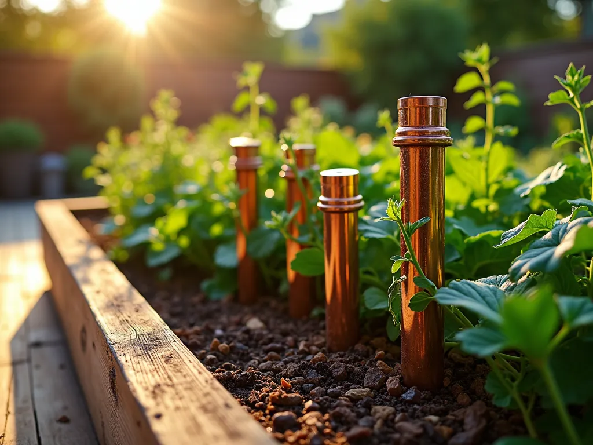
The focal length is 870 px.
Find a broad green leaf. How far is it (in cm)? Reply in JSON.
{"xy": [530, 323], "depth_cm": 50.4}
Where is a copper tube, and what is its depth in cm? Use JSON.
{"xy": [428, 239], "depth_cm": 65.4}
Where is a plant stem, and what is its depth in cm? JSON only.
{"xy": [489, 124], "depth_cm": 86.5}
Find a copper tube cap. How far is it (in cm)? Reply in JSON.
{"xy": [422, 121], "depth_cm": 63.7}
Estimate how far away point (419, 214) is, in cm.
65.4
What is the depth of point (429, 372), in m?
0.675
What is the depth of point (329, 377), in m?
0.723
